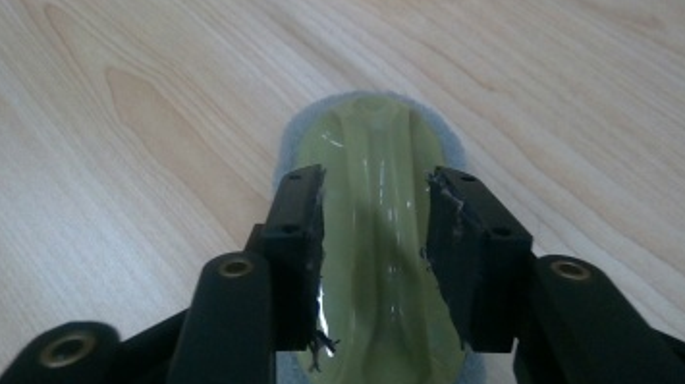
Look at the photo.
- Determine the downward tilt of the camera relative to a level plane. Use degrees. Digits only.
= 71
